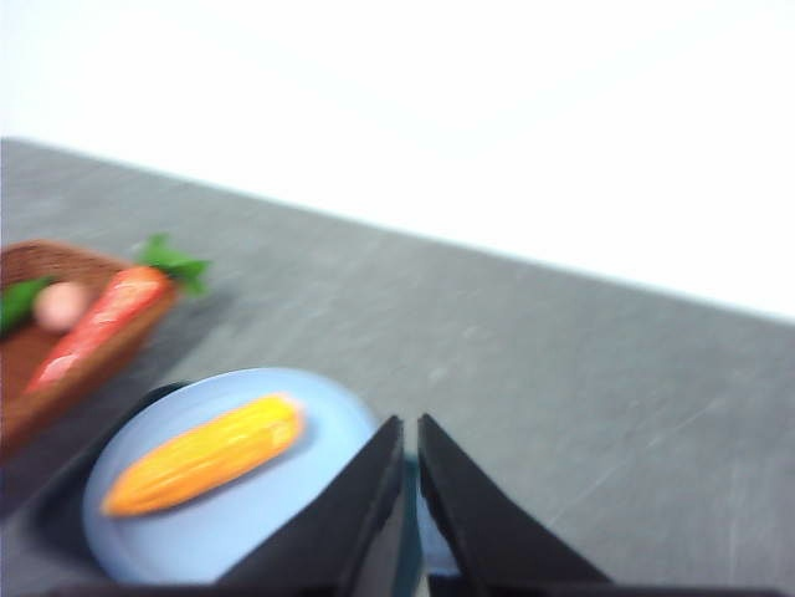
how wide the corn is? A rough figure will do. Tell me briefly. About 4 cm across.
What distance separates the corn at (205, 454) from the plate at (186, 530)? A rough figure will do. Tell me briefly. Close to 5 cm.
